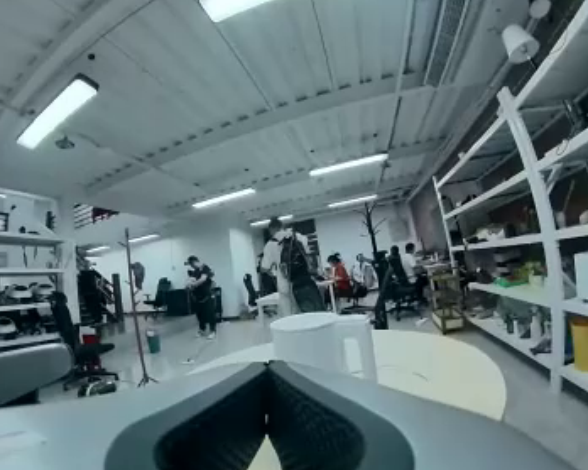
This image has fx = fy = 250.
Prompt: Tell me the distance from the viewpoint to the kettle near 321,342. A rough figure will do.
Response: From the viewpoint of this photo, the kettle near 321,342 is 17 in away.

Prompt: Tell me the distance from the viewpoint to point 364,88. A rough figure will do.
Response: From the viewpoint of this photo, point 364,88 is 100 in away.

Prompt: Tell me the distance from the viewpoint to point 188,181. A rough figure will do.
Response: From the viewpoint of this photo, point 188,181 is 169 in away.

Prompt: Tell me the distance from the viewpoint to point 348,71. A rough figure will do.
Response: From the viewpoint of this photo, point 348,71 is 92 in away.

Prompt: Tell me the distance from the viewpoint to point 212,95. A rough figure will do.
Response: From the viewpoint of this photo, point 212,95 is 93 in away.

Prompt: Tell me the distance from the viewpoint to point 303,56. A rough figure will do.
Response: From the viewpoint of this photo, point 303,56 is 82 in away.

